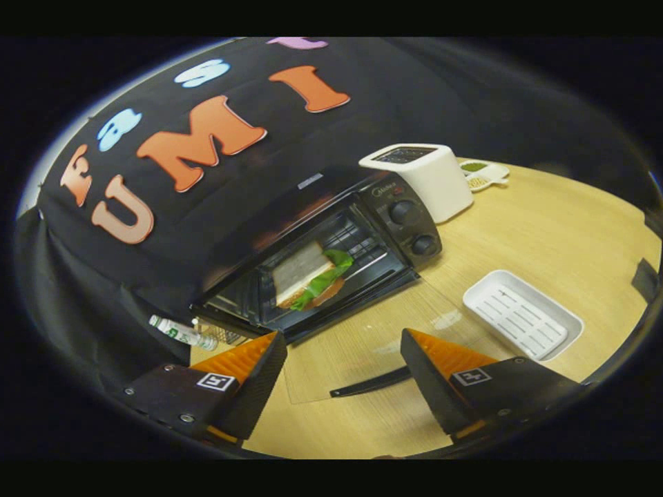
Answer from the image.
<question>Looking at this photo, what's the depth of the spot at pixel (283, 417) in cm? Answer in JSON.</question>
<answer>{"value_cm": 26.4}</answer>
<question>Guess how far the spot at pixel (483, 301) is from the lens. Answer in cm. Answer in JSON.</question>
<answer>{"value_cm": 23.2}</answer>
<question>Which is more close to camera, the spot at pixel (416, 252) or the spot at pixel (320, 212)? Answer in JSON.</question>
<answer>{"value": "spot at pixel (320, 212)"}</answer>
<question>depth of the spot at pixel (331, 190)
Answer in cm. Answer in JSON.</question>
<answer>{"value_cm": 28.3}</answer>
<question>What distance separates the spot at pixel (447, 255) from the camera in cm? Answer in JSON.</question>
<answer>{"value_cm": 33.5}</answer>
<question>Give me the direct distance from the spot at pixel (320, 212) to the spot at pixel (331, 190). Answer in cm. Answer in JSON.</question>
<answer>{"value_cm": 5.5}</answer>
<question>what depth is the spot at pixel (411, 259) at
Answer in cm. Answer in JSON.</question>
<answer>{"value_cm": 31.7}</answer>
